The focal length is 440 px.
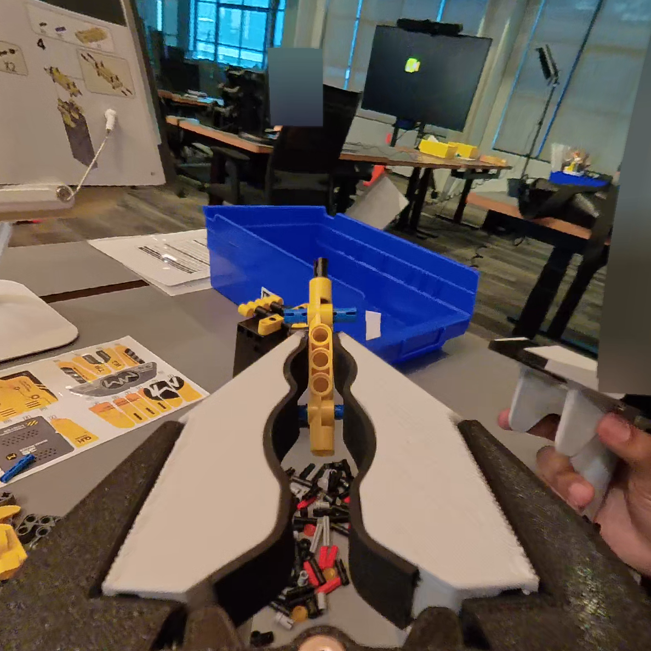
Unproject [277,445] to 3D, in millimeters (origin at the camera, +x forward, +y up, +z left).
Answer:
(94, -27, 11)

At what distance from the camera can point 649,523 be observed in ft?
0.82

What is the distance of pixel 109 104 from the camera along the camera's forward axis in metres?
0.41

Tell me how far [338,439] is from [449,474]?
297 mm

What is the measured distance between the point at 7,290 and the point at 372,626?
0.50 m

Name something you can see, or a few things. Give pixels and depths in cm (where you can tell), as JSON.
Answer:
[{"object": "blue pin", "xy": [342, 312], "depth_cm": 15.5}, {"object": "grey table", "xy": [140, 310], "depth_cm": 51.1}, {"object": "blue bin", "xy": [345, 276]}, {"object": "black block", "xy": [251, 344], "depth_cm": 29.8}, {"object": "sticker sheet", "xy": [38, 412], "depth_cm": 33.1}, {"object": "yellow beam", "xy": [321, 370], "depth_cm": 13.3}]

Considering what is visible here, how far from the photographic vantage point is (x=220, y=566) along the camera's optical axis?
62 millimetres

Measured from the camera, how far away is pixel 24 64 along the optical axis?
34.9cm

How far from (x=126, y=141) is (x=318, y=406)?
0.38 meters

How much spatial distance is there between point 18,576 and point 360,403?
69 mm

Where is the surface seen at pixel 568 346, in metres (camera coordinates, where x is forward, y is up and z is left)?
(2.585, -0.147, -1.420)

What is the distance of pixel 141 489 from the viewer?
7.6 centimetres

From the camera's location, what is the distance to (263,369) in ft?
0.37

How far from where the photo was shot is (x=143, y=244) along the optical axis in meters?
0.70

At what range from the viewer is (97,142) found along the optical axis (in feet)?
1.29
